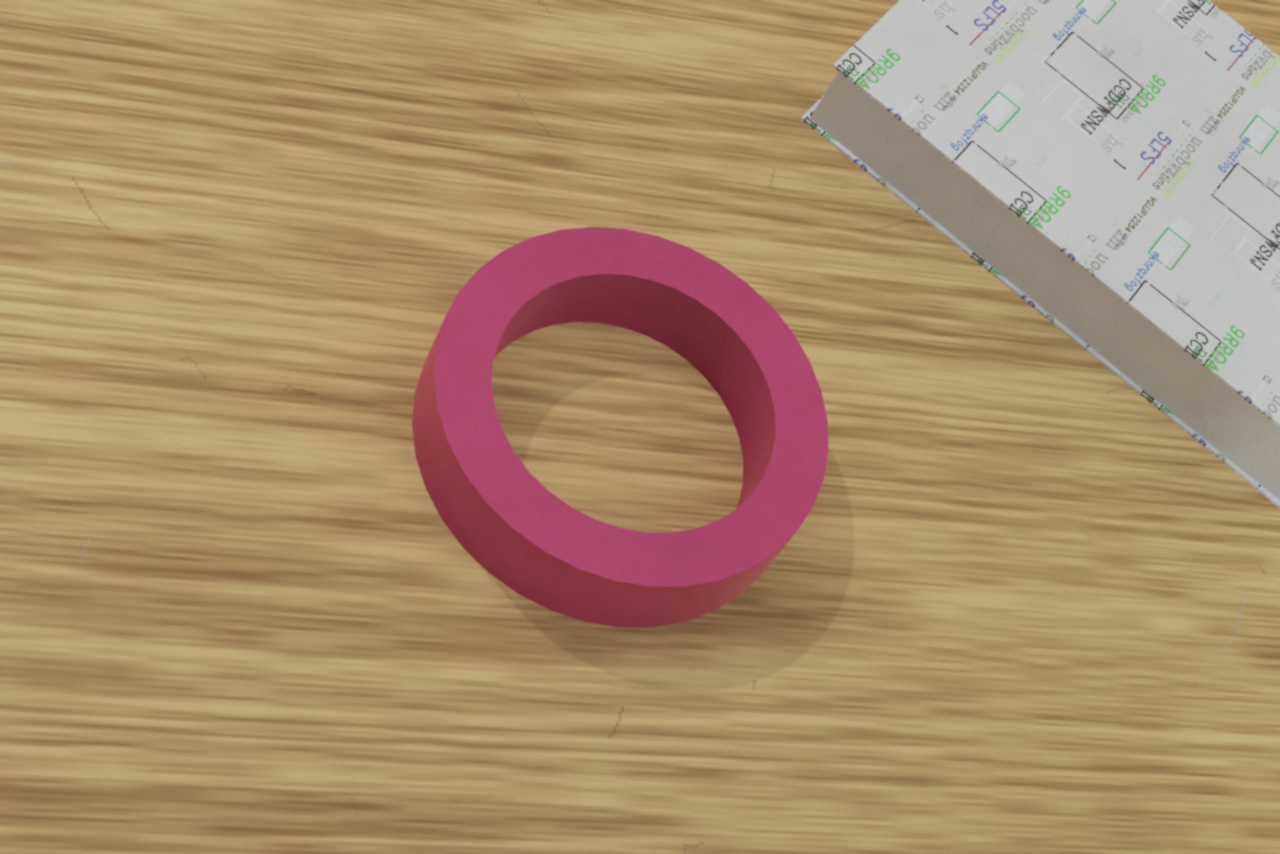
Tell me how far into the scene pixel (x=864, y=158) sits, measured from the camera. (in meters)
Its depth is about 0.666 m.
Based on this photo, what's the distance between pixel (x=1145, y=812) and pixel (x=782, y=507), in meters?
It comes to 0.127 m.
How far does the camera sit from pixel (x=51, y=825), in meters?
Looks like 0.494 m.
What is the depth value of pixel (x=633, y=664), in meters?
I'd say 0.560 m.
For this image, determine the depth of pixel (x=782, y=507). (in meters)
Its depth is about 0.568 m.
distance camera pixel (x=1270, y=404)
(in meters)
Looks like 0.636 m.
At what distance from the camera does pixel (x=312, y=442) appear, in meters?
0.562 m.
